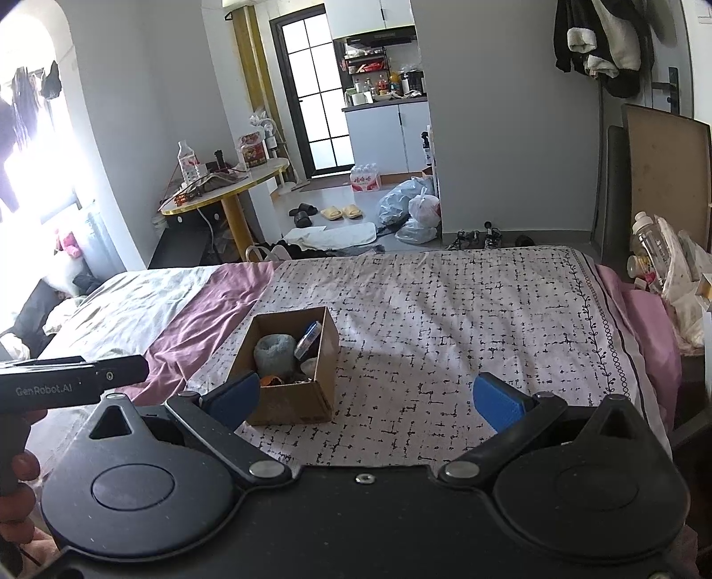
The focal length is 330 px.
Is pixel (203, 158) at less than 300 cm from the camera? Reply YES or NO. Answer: YES.
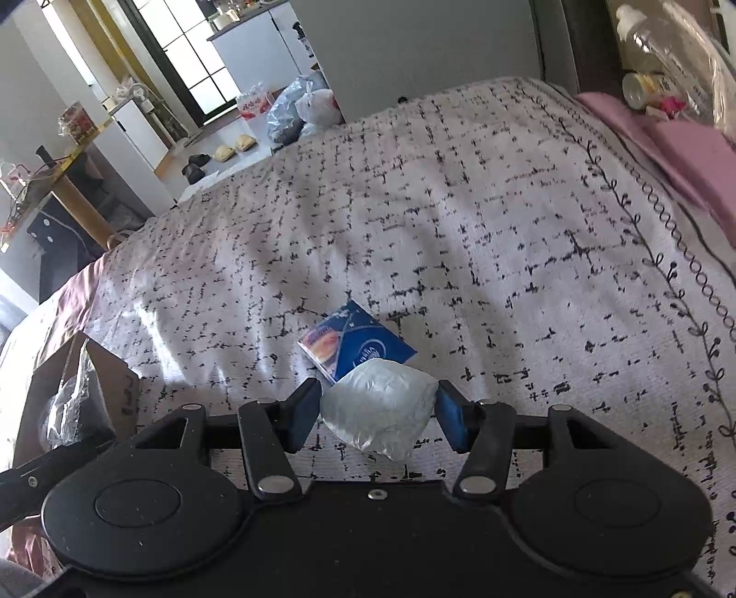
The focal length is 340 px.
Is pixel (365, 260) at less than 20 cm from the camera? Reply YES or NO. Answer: NO.
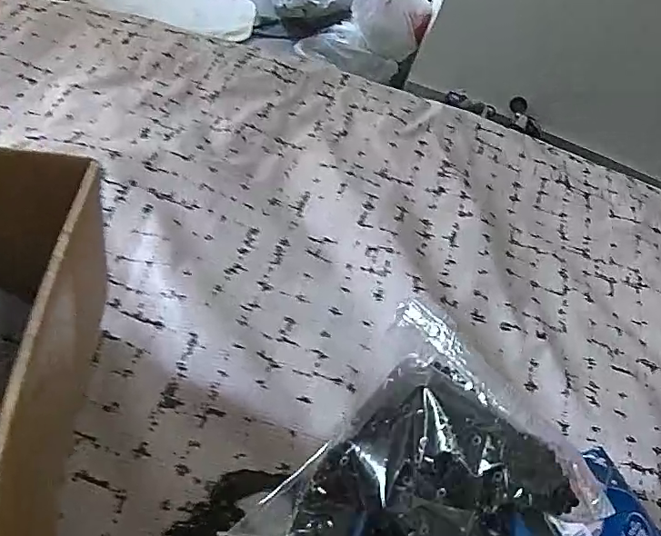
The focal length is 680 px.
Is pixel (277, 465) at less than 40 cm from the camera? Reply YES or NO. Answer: YES.
